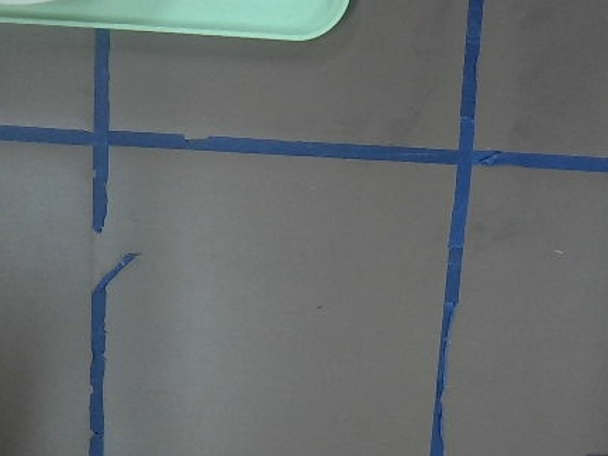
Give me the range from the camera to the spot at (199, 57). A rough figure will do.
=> about 17 inches
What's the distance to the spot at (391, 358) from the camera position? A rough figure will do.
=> about 18 inches
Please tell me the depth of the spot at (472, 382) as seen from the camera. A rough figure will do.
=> about 18 inches
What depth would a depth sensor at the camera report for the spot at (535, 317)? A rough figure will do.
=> about 18 inches
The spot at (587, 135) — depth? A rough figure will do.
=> about 17 inches
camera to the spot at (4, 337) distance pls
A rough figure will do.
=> about 18 inches
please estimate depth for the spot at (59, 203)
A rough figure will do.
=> about 17 inches
